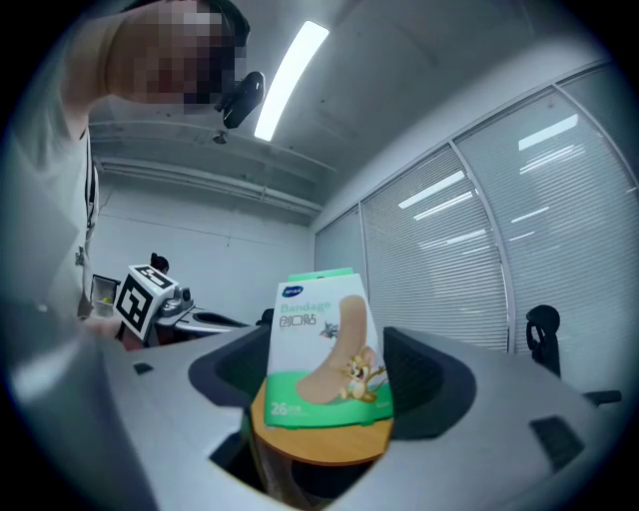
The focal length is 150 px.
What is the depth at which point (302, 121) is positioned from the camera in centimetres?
147.0

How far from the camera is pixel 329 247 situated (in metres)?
1.775

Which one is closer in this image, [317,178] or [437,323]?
[437,323]

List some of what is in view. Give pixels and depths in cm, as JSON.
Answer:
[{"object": "box", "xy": [321, 352], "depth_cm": 9.1}]

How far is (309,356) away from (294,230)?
227.5cm

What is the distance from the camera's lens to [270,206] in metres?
2.242

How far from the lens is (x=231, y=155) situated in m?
1.903

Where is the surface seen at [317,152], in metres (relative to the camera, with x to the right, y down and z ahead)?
(-0.053, -1.509, 1.989)

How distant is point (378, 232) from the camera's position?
1.034 m

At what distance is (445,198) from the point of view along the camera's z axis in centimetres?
58.2

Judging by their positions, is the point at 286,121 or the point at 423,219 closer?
the point at 423,219

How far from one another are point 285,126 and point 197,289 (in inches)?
94.01

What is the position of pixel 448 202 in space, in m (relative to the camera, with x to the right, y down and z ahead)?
(0.612, -0.246, 0.570)

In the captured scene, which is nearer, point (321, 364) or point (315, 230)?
point (321, 364)

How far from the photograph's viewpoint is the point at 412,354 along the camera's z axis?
0.207 ft

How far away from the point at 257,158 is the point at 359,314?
2.614 metres

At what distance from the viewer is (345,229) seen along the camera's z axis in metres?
1.448

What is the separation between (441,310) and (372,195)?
0.912 metres
